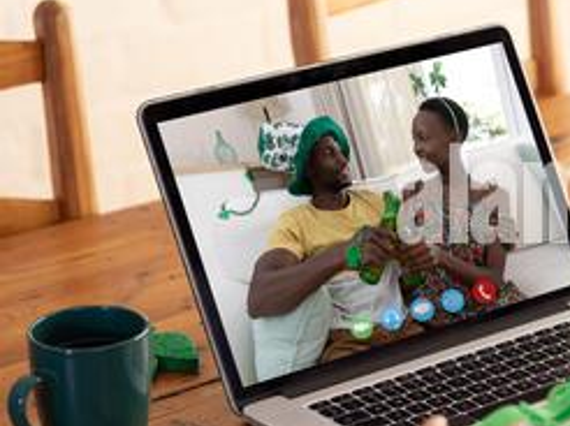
The laptop screen — how wide is it in reality? -> Around 29 cm, I'd say.
Depth reading at the laptop hinge? -> Looks like 205 cm.
What's the distance from my viewpoint to the laptop? -> Its depth is about 205 cm.
